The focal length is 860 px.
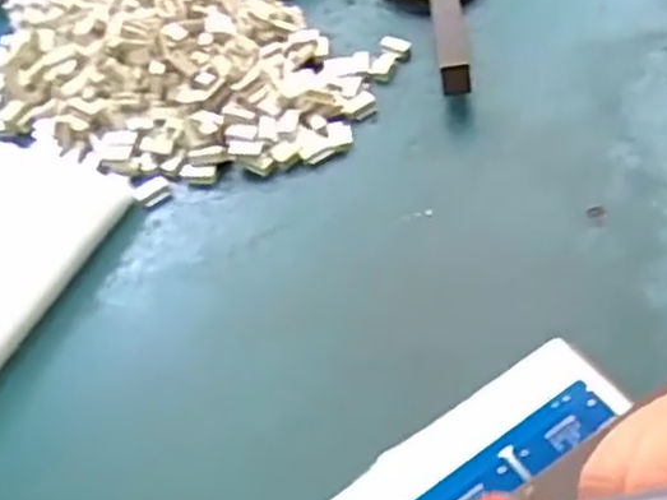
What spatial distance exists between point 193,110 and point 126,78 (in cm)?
4.4

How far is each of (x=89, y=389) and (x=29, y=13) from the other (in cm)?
24.8

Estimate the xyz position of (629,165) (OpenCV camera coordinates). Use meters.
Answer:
(0.139, -0.040, 0.389)

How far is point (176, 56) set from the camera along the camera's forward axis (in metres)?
0.466

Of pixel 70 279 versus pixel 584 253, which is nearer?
pixel 584 253

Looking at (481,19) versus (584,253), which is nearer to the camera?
(584,253)

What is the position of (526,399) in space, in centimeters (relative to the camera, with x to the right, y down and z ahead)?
(7.2, 5.6, 31.6)

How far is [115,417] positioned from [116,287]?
6.7 centimetres

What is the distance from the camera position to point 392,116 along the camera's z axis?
17.40 inches

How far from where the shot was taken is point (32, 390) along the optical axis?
384 mm

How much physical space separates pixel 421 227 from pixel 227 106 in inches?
4.86

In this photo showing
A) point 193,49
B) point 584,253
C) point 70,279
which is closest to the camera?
point 584,253

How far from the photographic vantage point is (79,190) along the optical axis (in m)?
0.436

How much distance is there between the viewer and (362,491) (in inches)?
12.14

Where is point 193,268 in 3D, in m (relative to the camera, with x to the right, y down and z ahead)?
(-0.063, 0.008, 0.409)

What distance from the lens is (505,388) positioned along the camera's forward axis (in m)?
0.321

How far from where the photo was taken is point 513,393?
1.046ft

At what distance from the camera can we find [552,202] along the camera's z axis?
38.8 centimetres

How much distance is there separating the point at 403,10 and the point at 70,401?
27.4 cm

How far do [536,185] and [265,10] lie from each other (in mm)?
189

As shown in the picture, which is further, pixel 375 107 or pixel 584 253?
pixel 375 107

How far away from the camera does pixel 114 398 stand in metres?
0.376

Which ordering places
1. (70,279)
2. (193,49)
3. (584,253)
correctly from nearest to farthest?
(584,253), (70,279), (193,49)
